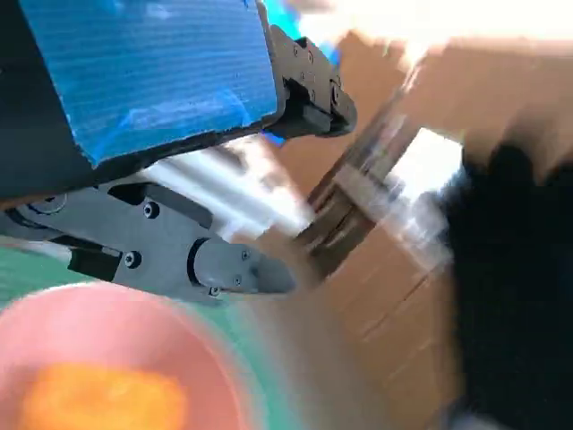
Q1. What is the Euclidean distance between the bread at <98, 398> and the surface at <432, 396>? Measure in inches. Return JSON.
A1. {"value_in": 76.3}

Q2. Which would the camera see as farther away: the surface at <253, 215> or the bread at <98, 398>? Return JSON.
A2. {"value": "surface at <253, 215>"}

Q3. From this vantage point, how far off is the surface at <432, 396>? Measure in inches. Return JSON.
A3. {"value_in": 69.9}

